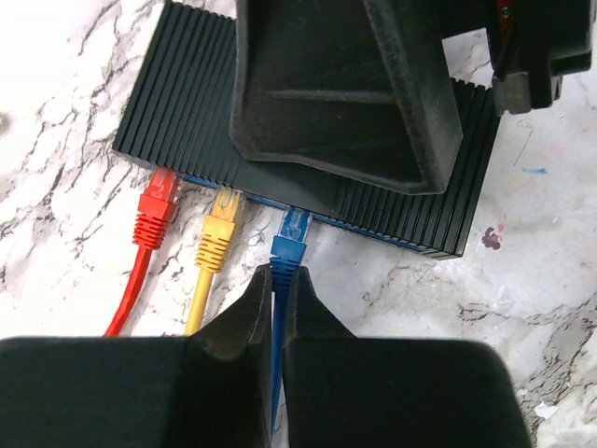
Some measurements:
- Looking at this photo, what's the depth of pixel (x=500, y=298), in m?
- I'd estimate 0.159 m.
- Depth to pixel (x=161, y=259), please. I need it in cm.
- Roughly 16.8 cm.
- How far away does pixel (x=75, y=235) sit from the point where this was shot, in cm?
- 17.1 cm, roughly.
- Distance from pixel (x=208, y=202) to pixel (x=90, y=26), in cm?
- Approximately 10.5 cm.
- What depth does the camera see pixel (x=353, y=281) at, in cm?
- Estimated at 16.3 cm.
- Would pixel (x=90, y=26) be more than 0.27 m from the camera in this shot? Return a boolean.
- false
